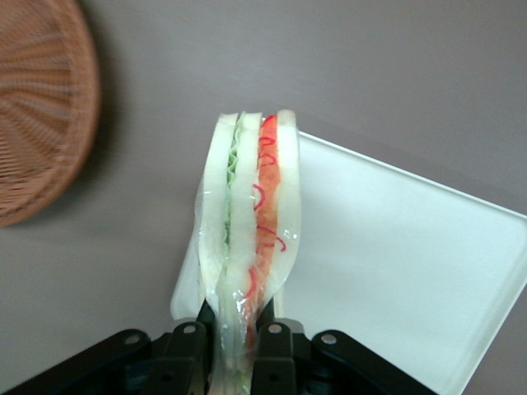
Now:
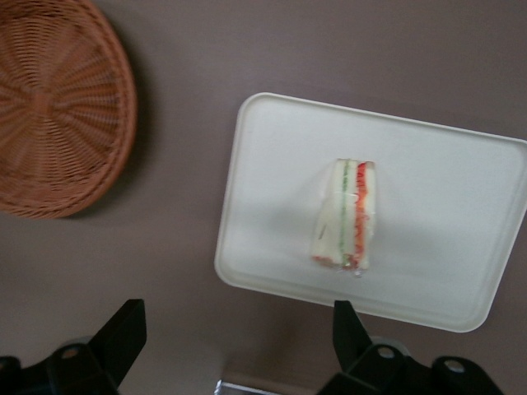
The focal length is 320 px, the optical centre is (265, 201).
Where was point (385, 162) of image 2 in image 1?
[383, 218]
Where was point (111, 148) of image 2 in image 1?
[59, 150]
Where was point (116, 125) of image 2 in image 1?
[68, 123]
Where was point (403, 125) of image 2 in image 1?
[410, 180]
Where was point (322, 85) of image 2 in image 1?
[328, 120]
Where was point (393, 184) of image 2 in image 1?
[387, 243]
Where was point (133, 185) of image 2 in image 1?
[83, 198]
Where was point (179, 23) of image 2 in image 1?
[168, 12]
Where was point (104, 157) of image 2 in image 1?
[49, 160]
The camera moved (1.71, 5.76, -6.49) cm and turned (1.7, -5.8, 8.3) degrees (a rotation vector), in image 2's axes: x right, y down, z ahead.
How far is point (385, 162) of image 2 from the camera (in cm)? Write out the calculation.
Same point in image 1: (383, 218)
Lens distortion: small
With the camera's turn undone = (383, 218) rotated by (-1.7, 5.8, -8.3) degrees = (423, 208)
Disparity in y = 208 - 162 = 46 px
Pixels from centre = 208 - 201 = 7 px
Depth = (focal length * move down - pixels from centre * move ahead) / disparity = (320 * 5.76 - 7 * (-6.49)) / 46 = (1843.2 - (-45.43)) / 46 = 1888.63 / 46 = 41.1 cm
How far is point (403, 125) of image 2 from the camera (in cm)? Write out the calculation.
Same point in image 1: (410, 180)
Lens distortion: small
With the camera's turn undone = (410, 180) rotated by (-1.7, 5.8, -8.3) degrees = (446, 164)
Disparity in x = 446 - 403 = 43 px
Pixels from centre = 446 - 265 = 181 px
Depth = (focal length * move right - pixels from centre * move ahead) / disparity = (320 * 1.71 - 181 * (-6.49)) / 43 = (547.2 - (-1174.69)) / 43 = 1721.89 / 43 = 40.0 cm
